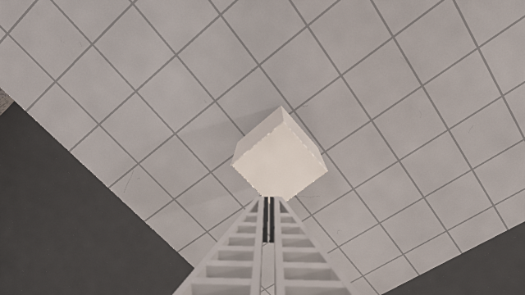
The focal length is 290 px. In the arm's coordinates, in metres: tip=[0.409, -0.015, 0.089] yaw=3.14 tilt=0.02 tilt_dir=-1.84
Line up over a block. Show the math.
Block: at (278, 157)
Spot straight below the gripper: (269, 165)
Gap right in the picture: about 0.006 m
Gap up in the picture: about 0.005 m
Picture right, in the arm's axes = (cos(yaw), sin(yaw)) = (cos(3.14), sin(3.14)) = (-1.000, 0.002)
Picture up, in the arm's axes = (-sin(yaw), cos(yaw)) = (-0.002, -1.000)
Move = gap right * picture right + gap up * picture up = 0.006 * (-1.000, 0.002) + 0.005 * (-0.002, -1.000) = (-0.006, -0.005) m
Target = tip + move = (0.409, -0.015) + (-0.006, -0.005) = (0.403, -0.020) m
Length of the move = sqrt((-0.006)^2 + (-0.005)^2) = 0.008 m
Already lined up (within 0.02 m)? 0.008 < 0.02, so yes
